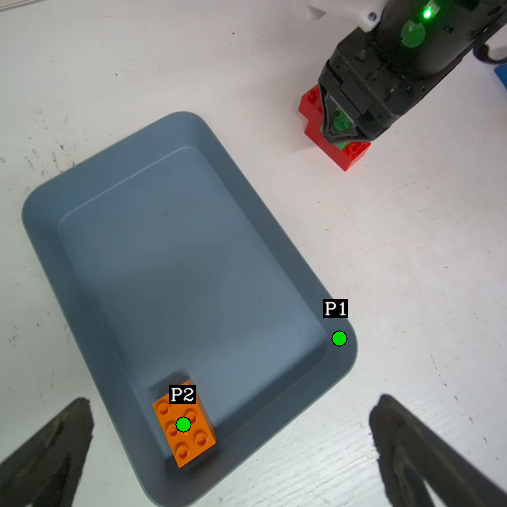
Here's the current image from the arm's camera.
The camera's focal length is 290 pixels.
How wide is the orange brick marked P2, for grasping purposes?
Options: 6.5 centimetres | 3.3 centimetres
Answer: 3.3 centimetres
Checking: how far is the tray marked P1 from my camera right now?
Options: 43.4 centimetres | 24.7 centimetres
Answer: 24.7 centimetres
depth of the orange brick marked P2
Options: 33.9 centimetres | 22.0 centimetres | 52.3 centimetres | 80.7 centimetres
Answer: 22.0 centimetres
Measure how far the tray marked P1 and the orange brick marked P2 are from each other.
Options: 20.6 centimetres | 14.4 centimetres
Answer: 14.4 centimetres
